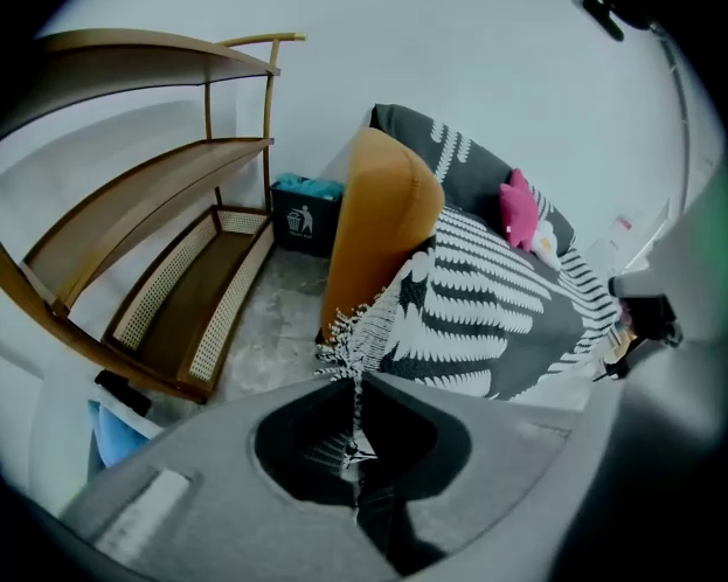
If I drew a straight line from the surface at (244,362) to the dark bin at (303,212), how long would it be?
563 mm
Which one is farther, camera-wise: the surface at (263,313) or the surface at (244,362)?
the surface at (263,313)
Could you work out the distance between the surface at (320,192) and the surface at (227,150)?
350 mm
Is it the surface at (513,192) or the surface at (227,150) that's closer to the camera?
the surface at (227,150)
how far the surface at (263,313) from the surface at (513,192)
1053 mm
Under 300 mm from the camera, the surface at (297,263)? (Y/N)
N
How far away from the viewer does the dark bin at (303,212) sit?
625 mm
How far away from the viewer does the surface at (320,192) sit?
604 mm
